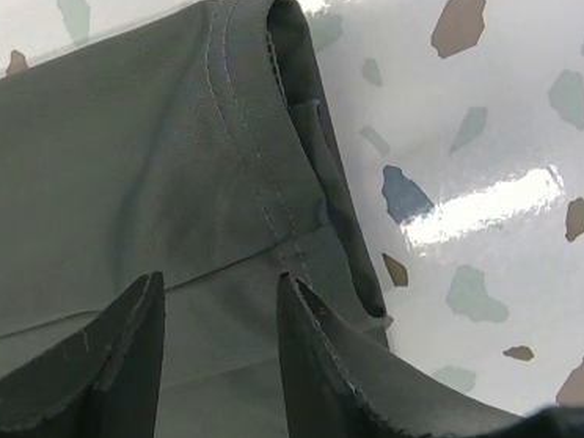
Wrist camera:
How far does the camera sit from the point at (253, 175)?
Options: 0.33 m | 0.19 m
0.19 m
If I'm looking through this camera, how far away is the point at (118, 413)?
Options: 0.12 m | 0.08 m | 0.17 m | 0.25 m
0.08 m
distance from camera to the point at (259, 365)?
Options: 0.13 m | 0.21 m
0.21 m
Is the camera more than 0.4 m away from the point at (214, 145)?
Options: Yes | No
No
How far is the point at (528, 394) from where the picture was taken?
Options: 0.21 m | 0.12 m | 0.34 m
0.21 m
